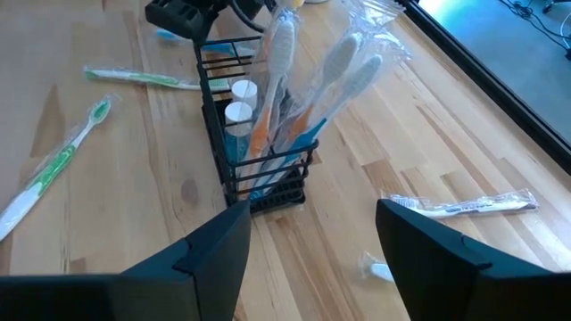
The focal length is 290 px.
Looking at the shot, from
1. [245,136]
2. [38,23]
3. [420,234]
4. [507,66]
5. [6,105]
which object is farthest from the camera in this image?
[507,66]

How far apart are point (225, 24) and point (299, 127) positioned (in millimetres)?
350

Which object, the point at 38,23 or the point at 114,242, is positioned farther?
the point at 38,23

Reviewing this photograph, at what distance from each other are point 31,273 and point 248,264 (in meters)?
0.182

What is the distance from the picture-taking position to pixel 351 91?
190 millimetres

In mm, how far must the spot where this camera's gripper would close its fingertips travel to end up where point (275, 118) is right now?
115

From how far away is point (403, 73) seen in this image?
1.528 ft

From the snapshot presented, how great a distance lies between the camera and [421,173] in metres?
0.355

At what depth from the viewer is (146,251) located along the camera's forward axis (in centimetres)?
26.4

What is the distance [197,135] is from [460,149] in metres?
0.342

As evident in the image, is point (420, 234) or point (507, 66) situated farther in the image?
point (507, 66)

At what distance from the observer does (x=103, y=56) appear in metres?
0.399

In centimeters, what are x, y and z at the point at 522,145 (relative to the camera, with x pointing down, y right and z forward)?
(-2.0, 32.5, 40.3)

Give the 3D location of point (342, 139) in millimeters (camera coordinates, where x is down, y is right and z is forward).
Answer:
(-26, 66, 371)

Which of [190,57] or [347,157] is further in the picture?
[190,57]

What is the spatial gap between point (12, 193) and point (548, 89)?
106.26 inches

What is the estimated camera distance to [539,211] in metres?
0.340

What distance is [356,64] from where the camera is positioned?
178mm

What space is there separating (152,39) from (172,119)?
0.167 meters

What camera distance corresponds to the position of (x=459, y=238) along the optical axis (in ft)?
0.239

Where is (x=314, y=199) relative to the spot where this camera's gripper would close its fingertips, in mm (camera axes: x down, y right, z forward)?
(24, 15, 207)

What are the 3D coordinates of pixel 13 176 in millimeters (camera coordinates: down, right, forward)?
(17, -278, 287)

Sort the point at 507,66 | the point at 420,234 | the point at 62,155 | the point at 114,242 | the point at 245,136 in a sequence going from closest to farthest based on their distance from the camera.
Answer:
the point at 420,234 < the point at 245,136 < the point at 114,242 < the point at 62,155 < the point at 507,66

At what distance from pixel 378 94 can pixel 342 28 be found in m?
0.169

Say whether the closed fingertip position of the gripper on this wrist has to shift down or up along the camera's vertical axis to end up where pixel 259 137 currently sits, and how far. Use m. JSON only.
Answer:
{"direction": "up", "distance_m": 0.035}

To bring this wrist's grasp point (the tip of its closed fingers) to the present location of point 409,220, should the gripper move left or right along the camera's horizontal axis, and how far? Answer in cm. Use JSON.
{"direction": "right", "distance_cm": 2.4}

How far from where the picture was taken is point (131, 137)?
0.331 meters
